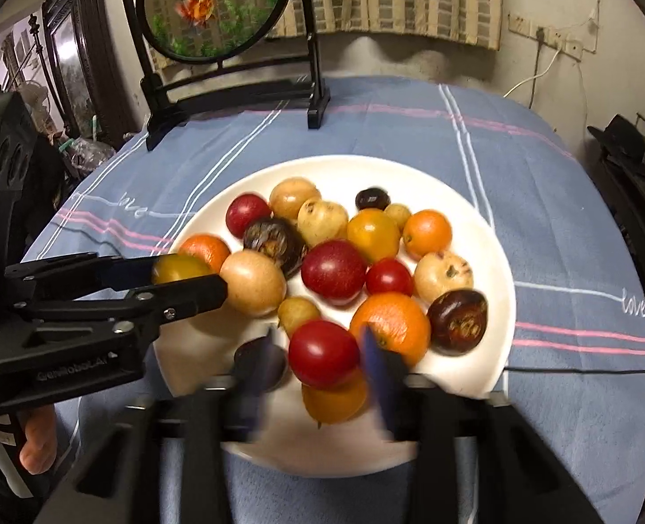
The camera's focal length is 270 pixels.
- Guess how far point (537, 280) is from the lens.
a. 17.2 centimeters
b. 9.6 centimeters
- a
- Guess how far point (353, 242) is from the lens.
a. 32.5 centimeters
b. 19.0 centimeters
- b
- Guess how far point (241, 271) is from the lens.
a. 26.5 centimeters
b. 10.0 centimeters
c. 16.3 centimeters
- c
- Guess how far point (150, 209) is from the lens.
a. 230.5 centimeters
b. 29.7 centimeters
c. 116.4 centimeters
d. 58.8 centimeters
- b
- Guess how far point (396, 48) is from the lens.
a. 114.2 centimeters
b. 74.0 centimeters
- b
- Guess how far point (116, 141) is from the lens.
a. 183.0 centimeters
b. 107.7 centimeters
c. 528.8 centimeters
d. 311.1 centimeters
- b
